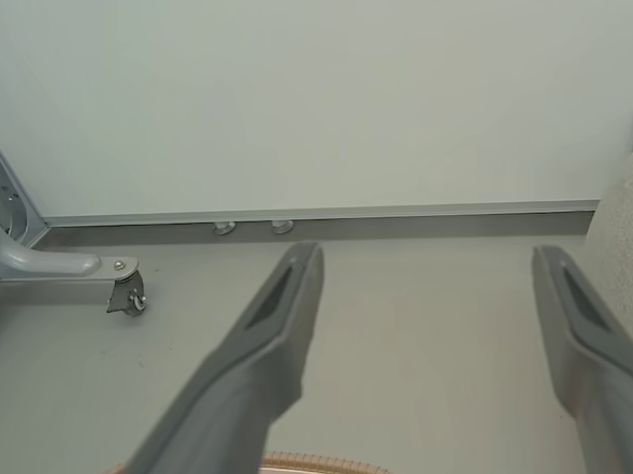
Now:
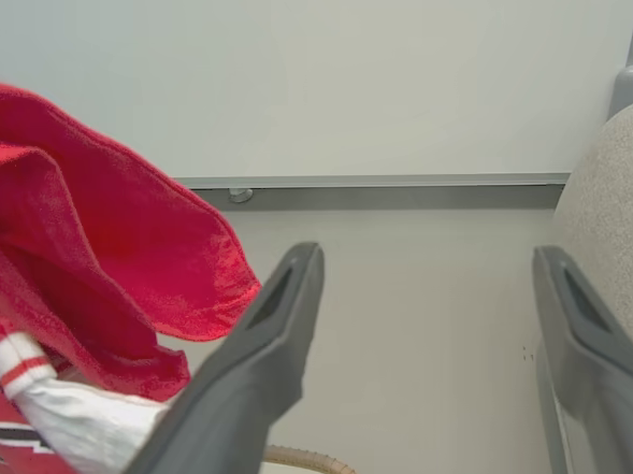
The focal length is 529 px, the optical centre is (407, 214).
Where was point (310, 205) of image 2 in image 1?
[347, 236]
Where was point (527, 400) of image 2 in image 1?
[564, 421]
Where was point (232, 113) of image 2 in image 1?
[277, 150]
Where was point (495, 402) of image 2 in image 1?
[533, 423]
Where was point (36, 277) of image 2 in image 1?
moved
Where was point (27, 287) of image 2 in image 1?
moved
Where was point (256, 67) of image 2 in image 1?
[299, 107]
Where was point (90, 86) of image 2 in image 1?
[147, 128]
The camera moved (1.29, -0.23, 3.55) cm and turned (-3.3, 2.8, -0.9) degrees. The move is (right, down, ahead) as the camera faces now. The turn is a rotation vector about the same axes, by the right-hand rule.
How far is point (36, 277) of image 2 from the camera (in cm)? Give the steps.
Match in image 1: it moved, so can't triangulate
Depth: about 19.2 cm
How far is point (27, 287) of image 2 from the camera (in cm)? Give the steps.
Match in image 1: it moved, so can't triangulate
Depth: about 18.9 cm
